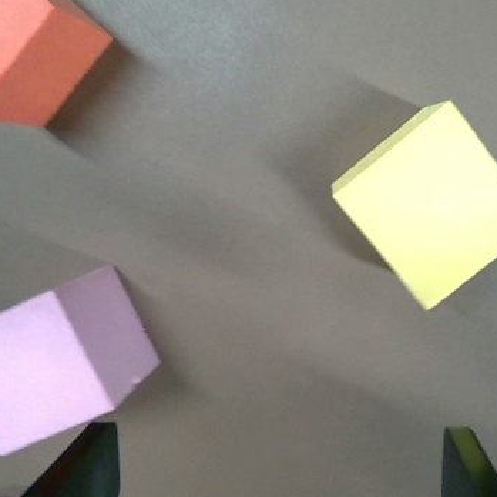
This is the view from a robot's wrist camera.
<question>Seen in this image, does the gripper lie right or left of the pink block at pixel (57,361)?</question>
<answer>right</answer>
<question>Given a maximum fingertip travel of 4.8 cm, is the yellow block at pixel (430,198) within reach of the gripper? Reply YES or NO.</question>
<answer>NO</answer>
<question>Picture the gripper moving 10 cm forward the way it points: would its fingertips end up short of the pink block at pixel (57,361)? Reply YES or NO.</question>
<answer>NO</answer>
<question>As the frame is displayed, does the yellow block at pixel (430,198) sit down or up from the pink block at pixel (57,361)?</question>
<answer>up</answer>
